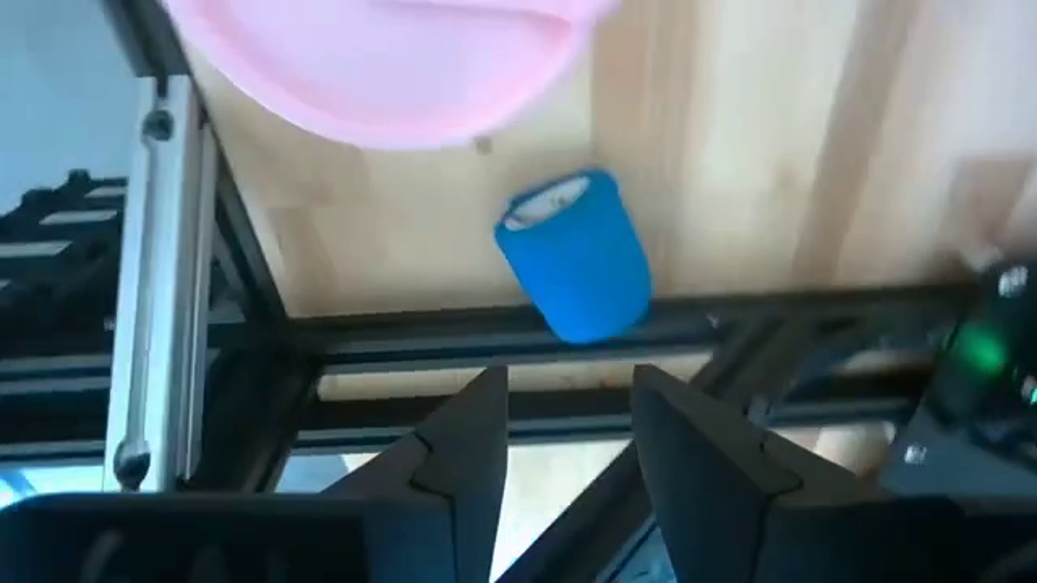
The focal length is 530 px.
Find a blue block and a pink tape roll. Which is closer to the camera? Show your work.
Blue block: pixel (577, 256), depth ≈ 19.4 cm
Pink tape roll: pixel (389, 65), depth ≈ 10.8 cm
Comparison: 10.8 < 19.4
Closer: pink tape roll
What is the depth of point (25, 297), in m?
0.262
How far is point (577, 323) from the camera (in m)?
0.209
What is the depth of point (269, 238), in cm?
23.1
